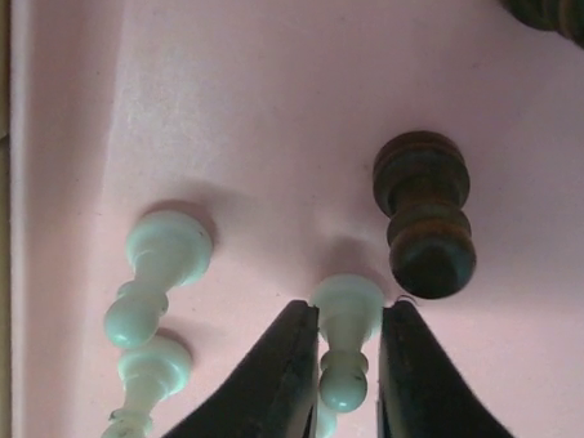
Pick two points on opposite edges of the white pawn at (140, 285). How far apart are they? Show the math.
Real size ~ 2.3 cm
Edge pixels: (105, 329), (194, 219)
Size in the image = sqrt((194 - 105)**2 + (329 - 219)**2) = 141 px
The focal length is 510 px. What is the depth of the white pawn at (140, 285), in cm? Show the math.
Depth = focal length * real size / size in the image = 510 * 2.3 / 141 = 8.3 cm
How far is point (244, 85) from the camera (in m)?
0.081
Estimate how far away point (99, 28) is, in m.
0.077
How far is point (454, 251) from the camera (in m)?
0.064
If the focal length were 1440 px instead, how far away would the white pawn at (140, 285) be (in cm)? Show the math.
Depth = focal length * real size / size in the image = 1440 * 2.3 / 141 = 23.5 cm
